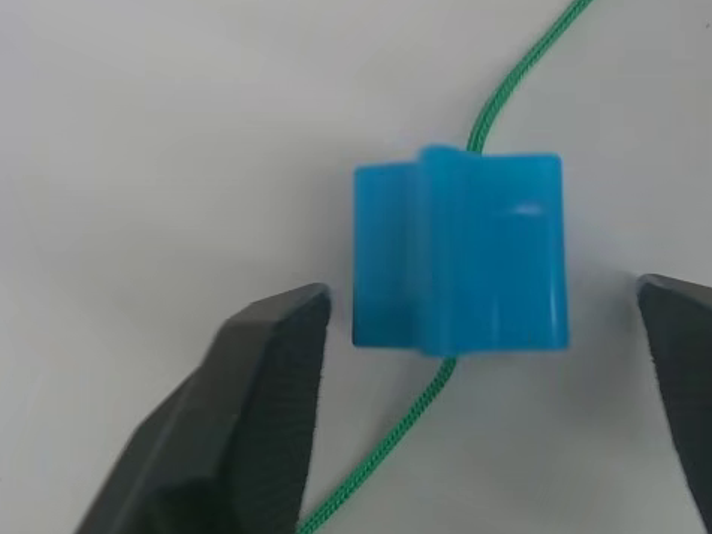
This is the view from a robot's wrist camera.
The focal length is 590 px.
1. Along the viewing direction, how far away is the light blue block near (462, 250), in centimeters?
Maybe 9.0cm.
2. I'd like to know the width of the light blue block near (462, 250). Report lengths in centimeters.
3.3cm wide.
